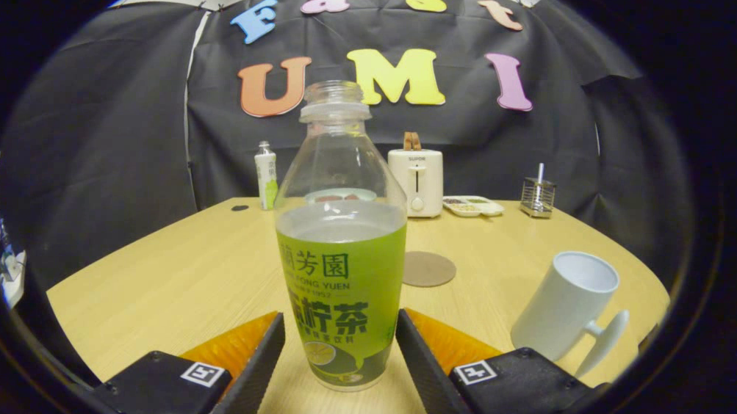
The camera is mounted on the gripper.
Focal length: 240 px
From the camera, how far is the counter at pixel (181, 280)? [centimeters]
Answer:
It's about 22.9 centimeters away.
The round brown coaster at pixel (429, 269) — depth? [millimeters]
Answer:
Depth: 286 millimeters.
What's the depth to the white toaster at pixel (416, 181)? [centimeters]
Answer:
About 49.6 centimeters from the camera.
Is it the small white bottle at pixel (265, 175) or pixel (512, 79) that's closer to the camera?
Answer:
The nearer one is the small white bottle at pixel (265, 175).
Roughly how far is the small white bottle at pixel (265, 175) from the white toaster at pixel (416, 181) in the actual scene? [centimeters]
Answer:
I get 37.9 centimeters.
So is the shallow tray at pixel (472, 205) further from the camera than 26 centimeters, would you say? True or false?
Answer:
True.
